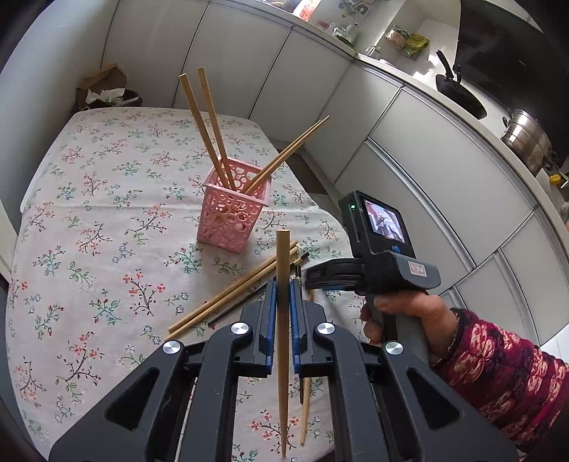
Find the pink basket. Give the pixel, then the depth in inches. (232, 213), 9.8 in
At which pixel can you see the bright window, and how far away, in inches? There isn't a bright window in this view.
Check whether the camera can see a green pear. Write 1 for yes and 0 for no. 0
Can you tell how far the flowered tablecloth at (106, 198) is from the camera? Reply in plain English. I'd say 9.8 in.
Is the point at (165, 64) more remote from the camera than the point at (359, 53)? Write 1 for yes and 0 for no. 0
